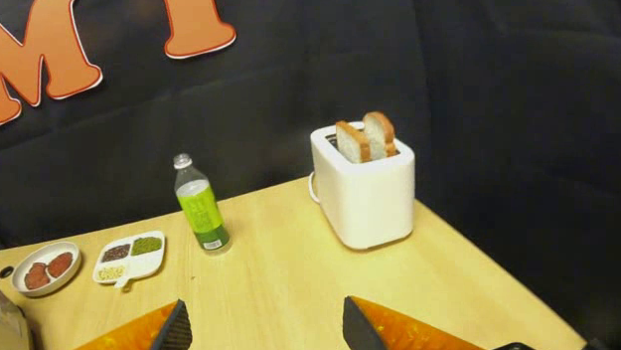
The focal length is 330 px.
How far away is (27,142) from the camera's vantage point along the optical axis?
57.1cm

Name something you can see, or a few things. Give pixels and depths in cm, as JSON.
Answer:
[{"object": "desk", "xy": [466, 296], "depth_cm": 36.0}, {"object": "bottle", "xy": [202, 206], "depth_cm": 51.6}]

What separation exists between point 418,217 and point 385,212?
132mm

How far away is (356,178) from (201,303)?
1.037 feet

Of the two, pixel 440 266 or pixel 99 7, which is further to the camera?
pixel 99 7

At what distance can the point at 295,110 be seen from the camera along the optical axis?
2.483 ft

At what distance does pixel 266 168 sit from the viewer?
2.638 ft

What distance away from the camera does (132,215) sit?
29.68 inches

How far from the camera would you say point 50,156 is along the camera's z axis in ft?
2.001

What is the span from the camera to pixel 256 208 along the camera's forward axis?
0.693 meters

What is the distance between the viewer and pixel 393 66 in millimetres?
768

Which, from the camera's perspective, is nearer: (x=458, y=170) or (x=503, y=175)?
(x=503, y=175)

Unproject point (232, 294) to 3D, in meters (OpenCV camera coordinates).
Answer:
(-0.115, 0.212, 0.450)

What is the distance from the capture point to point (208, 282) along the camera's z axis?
0.481 metres

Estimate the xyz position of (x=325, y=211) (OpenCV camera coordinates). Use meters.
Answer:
(0.029, 0.076, 0.590)

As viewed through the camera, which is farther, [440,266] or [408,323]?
[440,266]

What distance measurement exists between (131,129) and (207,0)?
38.9 centimetres

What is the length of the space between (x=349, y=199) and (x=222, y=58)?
0.470 meters
